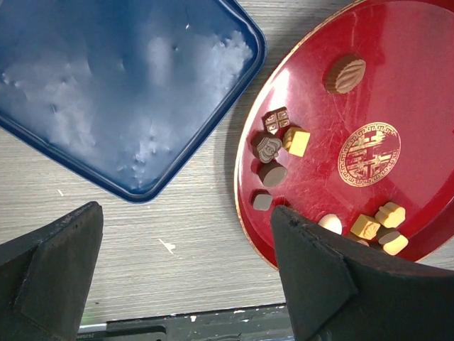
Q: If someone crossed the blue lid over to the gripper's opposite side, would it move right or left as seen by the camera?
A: Right.
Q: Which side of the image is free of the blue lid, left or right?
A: Right.
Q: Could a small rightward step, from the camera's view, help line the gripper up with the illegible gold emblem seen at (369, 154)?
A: Yes.
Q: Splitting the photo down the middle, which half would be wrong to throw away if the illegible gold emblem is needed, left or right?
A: Right.
